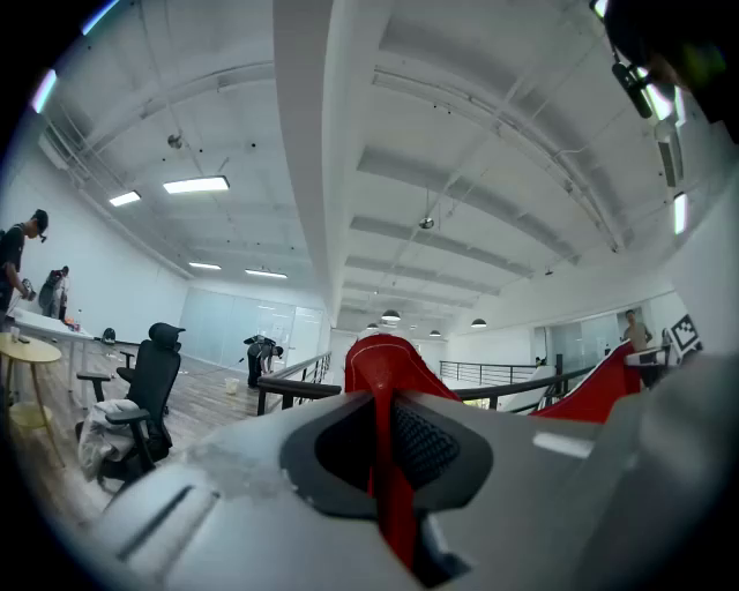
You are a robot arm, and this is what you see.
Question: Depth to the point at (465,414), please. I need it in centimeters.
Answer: The estimated depth of the point at (465,414) from the camera is 6.8 centimeters.

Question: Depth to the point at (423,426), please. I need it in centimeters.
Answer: The estimated depth of the point at (423,426) from the camera is 7.1 centimeters.

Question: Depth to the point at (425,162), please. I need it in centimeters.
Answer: The estimated depth of the point at (425,162) from the camera is 200.5 centimeters.

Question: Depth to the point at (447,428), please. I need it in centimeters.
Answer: The estimated depth of the point at (447,428) from the camera is 6.0 centimeters.

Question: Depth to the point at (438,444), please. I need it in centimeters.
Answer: The estimated depth of the point at (438,444) from the camera is 6.1 centimeters.

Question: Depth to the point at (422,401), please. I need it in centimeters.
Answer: The estimated depth of the point at (422,401) from the camera is 8.7 centimeters.

